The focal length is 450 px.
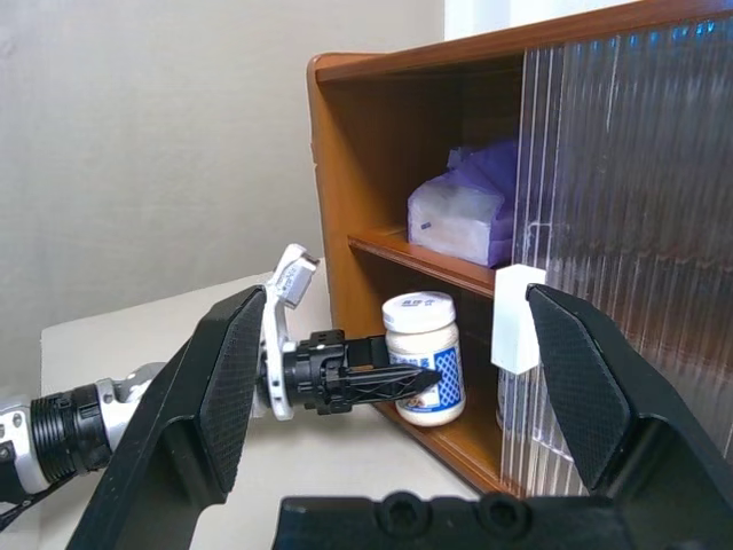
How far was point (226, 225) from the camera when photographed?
95.8cm

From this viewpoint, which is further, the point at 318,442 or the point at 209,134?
the point at 209,134

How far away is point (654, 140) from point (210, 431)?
184mm

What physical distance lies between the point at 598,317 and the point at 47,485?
32.7cm

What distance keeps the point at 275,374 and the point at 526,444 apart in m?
0.168

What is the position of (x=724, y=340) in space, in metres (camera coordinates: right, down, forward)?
(0.140, 0.026, 0.171)

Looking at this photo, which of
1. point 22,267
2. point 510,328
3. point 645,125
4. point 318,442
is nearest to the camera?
point 645,125

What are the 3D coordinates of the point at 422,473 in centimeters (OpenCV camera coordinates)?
(4.8, 15.6, 35.0)

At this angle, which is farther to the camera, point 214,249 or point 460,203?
point 214,249

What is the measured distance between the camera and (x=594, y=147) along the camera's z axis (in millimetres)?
188

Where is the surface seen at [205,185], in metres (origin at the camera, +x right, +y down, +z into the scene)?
(-0.312, -0.179, 0.911)

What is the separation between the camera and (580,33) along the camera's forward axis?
0.175 m

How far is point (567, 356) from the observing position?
8.8 cm

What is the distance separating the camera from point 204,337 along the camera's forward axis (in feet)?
0.273

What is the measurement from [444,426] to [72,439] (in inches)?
10.04

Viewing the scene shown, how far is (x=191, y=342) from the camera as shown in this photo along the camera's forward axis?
82 millimetres

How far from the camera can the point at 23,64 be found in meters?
0.727

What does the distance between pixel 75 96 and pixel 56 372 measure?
0.526 metres

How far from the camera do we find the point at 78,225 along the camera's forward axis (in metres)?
0.819

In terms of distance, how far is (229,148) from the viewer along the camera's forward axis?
36.04 inches

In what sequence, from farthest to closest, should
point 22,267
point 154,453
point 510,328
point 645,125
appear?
point 22,267
point 510,328
point 645,125
point 154,453
